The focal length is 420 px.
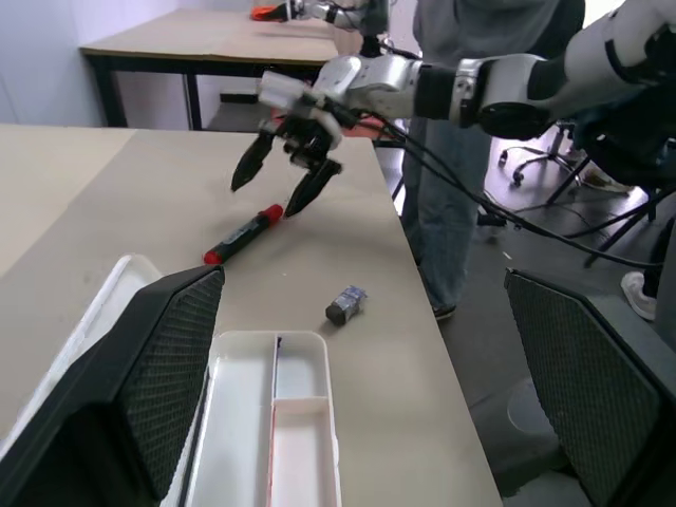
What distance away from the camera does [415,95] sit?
0.422 meters

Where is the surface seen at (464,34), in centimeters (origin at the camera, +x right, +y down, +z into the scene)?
(27.7, -47.5, 89.0)

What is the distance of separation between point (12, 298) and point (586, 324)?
44.9 cm

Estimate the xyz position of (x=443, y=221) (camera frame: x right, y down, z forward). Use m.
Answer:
(0.299, -0.088, 1.164)

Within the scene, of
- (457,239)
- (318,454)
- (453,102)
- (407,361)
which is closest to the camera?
(318,454)

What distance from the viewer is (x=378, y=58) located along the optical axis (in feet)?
1.439

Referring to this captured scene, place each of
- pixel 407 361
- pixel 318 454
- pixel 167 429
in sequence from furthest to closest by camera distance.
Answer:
pixel 407 361 > pixel 318 454 > pixel 167 429

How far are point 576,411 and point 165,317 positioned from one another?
0.246ft

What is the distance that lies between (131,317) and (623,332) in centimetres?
8.1

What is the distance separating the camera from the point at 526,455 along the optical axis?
42.2 cm

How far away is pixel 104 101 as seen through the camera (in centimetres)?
121.6

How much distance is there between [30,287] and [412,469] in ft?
1.217

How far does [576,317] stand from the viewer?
0.074 m

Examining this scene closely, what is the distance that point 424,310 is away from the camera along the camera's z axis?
37.8 centimetres

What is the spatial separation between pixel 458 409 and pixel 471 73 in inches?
12.37

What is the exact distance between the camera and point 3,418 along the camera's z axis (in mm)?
269

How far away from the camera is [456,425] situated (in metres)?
0.280

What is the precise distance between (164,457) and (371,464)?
0.704ft

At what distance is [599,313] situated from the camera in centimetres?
7.0

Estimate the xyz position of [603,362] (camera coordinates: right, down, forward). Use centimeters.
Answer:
(4.4, 1.8, 6.7)

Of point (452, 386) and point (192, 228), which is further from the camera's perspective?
point (192, 228)

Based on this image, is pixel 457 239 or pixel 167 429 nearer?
pixel 167 429

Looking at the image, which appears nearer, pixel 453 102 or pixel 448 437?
pixel 448 437
